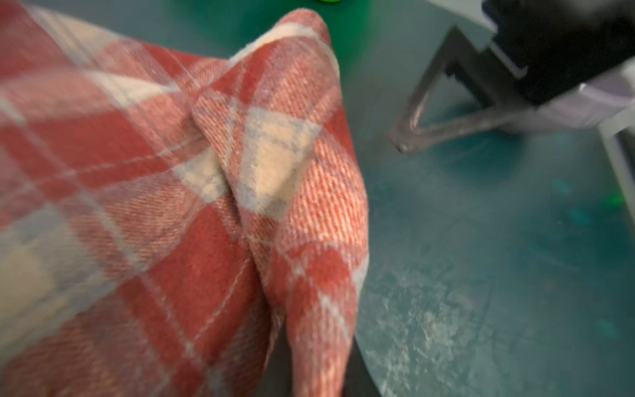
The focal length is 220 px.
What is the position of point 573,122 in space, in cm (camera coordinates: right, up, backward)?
(20.5, 5.3, -17.6)

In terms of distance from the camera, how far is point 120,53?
166 mm

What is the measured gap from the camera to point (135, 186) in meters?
0.12

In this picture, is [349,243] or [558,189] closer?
[349,243]

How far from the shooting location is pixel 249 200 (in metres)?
0.11

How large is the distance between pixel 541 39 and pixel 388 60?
0.16 meters

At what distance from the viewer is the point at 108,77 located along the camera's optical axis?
15.4 cm

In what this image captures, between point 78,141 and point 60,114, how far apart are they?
26 mm

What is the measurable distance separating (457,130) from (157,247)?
0.549ft

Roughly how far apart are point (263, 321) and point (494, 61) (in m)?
0.18

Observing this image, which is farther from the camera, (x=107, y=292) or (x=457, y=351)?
(x=457, y=351)

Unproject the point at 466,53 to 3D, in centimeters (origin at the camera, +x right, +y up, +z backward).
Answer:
(9.0, 7.8, -13.2)

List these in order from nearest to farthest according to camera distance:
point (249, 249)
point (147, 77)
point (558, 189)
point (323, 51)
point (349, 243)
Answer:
1. point (349, 243)
2. point (249, 249)
3. point (323, 51)
4. point (147, 77)
5. point (558, 189)

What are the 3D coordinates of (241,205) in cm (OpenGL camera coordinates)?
(-3.7, -0.6, -11.2)

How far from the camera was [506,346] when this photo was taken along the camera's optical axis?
127mm

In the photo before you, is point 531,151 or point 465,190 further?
point 531,151

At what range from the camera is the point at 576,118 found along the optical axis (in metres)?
0.17

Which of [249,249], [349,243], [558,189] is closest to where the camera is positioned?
[349,243]

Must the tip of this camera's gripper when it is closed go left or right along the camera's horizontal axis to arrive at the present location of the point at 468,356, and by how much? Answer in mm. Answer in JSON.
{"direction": "right", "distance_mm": 84}

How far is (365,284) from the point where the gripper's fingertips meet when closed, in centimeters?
4.5

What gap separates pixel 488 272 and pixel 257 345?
0.15 metres

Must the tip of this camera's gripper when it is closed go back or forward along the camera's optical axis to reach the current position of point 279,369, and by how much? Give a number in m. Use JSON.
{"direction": "back", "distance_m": 0.033}

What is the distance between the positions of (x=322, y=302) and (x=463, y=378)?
0.351 ft

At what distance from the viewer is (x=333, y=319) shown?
66mm

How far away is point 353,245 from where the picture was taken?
87 mm

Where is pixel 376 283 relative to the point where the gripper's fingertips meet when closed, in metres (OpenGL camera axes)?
(0.036, 0.001, -0.036)

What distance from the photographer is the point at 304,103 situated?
0.12 metres
